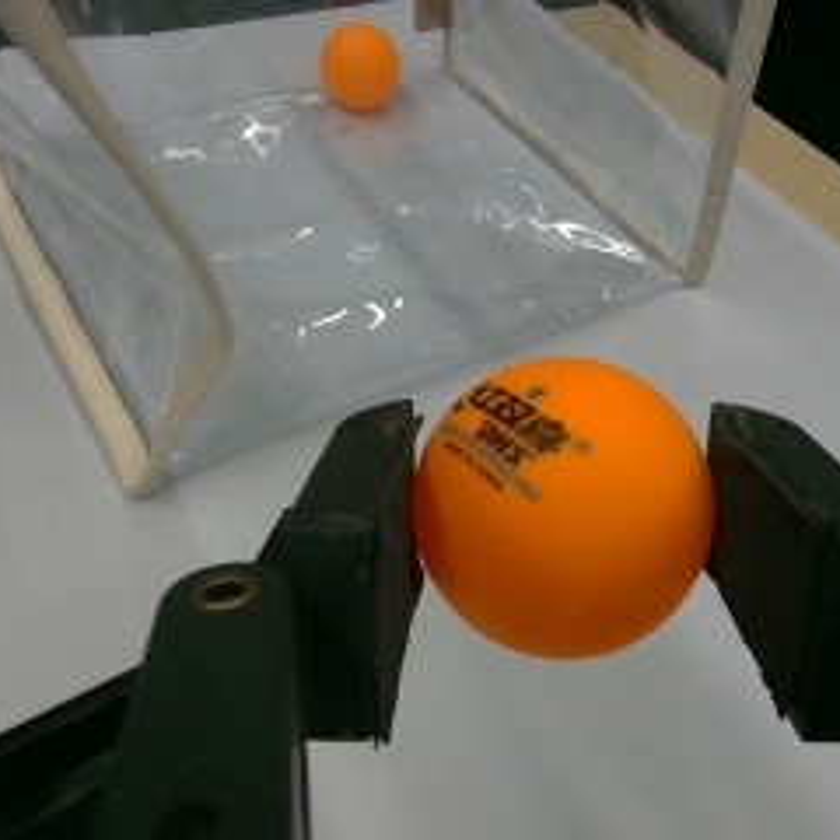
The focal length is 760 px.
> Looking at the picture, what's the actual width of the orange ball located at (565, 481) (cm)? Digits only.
3.2
